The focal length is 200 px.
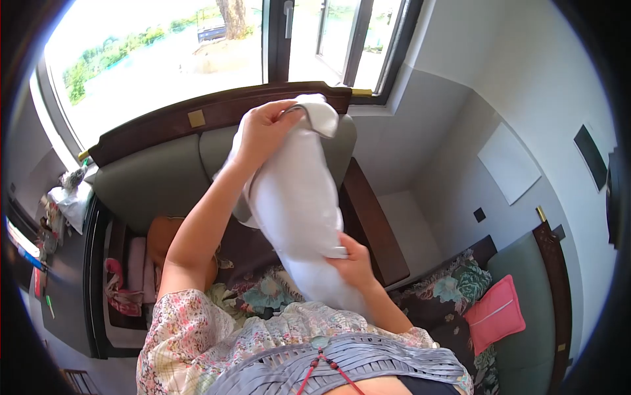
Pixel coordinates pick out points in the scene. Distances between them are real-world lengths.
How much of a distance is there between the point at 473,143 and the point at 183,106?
1.553m

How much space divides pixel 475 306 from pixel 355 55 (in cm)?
151.0

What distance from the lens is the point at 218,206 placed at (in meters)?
0.274

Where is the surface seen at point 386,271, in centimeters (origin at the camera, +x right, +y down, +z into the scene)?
(30.7, 31.6, 79.1)

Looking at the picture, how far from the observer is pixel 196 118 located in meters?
0.629

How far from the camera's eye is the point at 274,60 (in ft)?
2.135

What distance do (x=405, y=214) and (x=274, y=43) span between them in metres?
1.367

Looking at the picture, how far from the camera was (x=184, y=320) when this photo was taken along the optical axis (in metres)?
0.165

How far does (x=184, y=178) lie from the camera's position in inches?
26.83

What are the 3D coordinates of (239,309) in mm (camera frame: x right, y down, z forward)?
(-320, 472, 720)

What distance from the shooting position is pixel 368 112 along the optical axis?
39.78 inches

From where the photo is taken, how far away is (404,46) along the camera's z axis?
0.680 meters

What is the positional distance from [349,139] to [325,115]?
0.512 m

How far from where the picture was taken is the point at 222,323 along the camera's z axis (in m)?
0.286

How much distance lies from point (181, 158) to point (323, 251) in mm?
663

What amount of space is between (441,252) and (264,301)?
51.29 inches

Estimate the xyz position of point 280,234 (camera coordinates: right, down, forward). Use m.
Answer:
(-0.064, 0.068, 0.369)

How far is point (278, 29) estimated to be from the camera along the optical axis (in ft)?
1.755
